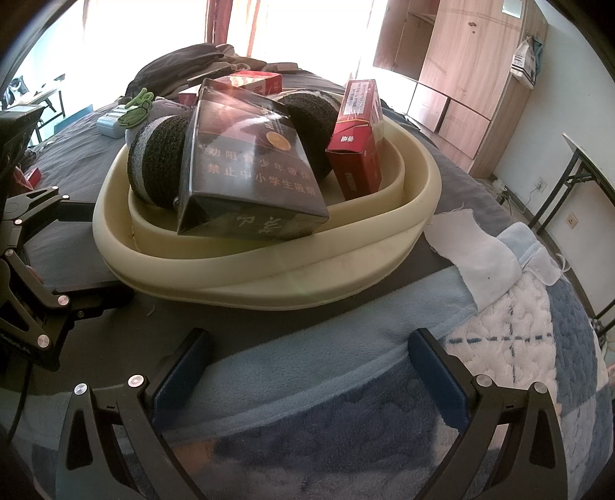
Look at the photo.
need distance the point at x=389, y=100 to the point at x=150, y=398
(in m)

2.428 metres.

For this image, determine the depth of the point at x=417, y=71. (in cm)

137.1 centimetres.

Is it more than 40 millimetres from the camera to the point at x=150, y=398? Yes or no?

Yes.

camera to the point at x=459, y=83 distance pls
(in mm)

1102 millimetres.

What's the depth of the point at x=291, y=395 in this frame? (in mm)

103 millimetres.

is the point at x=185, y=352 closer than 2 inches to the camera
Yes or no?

No.

